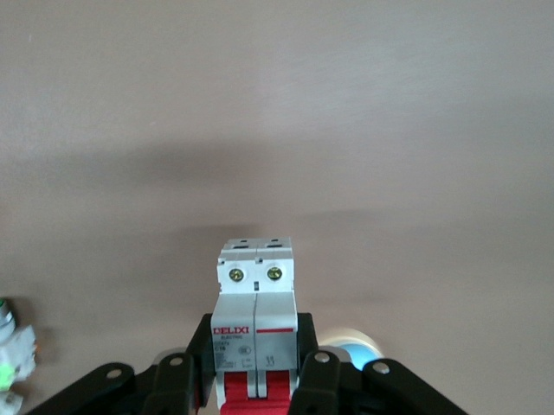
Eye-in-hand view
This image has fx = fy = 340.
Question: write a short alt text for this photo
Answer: a white electrical module held between black gripper jaws over a plain greyish surface.

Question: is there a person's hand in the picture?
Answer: no, none in view

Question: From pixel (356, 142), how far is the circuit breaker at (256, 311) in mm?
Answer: It comes to 154 millimeters.

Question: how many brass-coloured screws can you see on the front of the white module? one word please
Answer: two

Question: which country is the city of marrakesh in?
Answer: marrakesh is in morocco.

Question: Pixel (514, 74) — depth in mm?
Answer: Depth: 237 millimeters.

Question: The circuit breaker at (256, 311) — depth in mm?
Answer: That's 143 millimeters.

